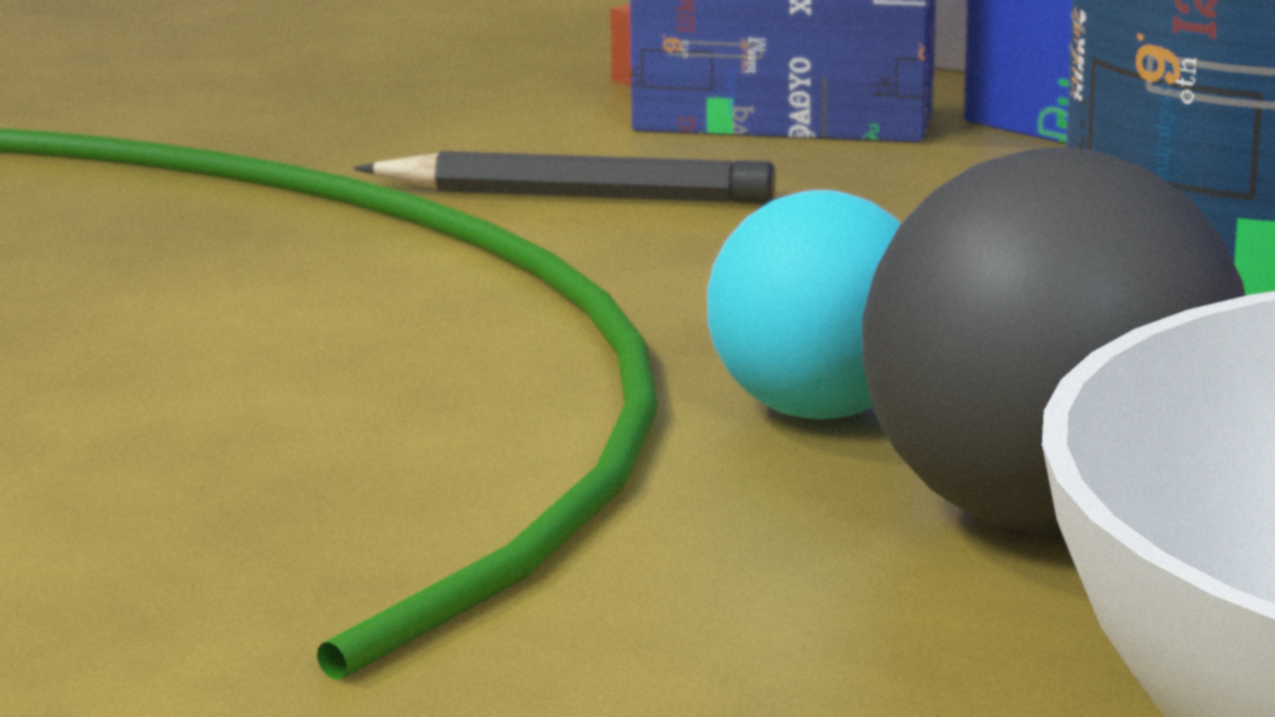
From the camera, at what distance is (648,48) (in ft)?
2.134

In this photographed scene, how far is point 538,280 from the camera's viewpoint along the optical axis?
0.557m

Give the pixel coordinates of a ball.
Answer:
(799,302)

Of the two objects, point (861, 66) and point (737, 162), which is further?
point (861, 66)

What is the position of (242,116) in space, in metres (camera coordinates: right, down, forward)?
(-0.097, -0.060, 0.678)

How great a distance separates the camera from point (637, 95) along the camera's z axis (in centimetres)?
65.5

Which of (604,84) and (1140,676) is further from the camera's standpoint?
(604,84)

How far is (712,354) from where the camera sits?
0.515m

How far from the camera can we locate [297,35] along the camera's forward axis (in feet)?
2.478

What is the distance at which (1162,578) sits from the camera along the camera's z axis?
30.9 cm

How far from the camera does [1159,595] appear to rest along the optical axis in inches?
12.26

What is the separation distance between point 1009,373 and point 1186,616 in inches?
3.91

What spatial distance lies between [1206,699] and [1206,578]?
1.7 centimetres

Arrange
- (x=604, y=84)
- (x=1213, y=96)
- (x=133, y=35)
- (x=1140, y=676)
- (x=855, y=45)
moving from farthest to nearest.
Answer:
1. (x=133, y=35)
2. (x=604, y=84)
3. (x=855, y=45)
4. (x=1213, y=96)
5. (x=1140, y=676)

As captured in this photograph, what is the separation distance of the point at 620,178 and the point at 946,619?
0.709 feet

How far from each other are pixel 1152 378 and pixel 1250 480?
2.3 cm

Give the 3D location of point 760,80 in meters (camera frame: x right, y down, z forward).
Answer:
(0.029, -0.066, 0.648)

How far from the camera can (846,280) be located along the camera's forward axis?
1.511 feet
